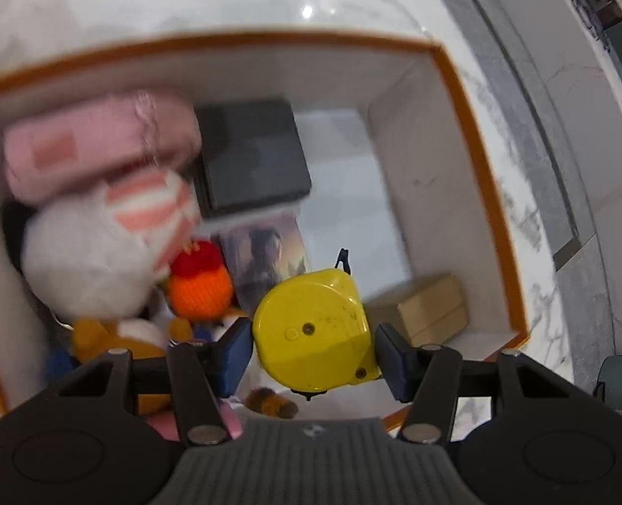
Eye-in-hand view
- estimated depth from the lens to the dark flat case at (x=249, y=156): 22.1 cm
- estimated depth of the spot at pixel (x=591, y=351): 111.8 cm
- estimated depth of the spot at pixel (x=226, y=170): 21.2 cm
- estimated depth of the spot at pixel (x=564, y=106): 113.0 cm
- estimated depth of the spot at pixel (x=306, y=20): 31.5 cm
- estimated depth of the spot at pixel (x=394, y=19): 37.1 cm
